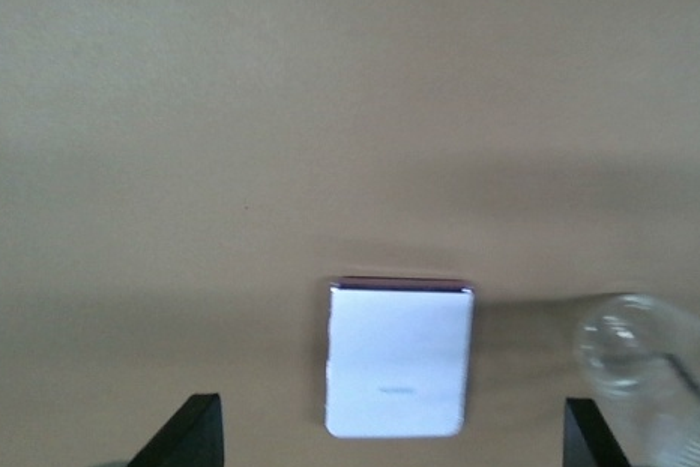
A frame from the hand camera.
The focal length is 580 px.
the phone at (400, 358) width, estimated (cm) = 7.7
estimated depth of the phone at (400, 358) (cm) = 31.5
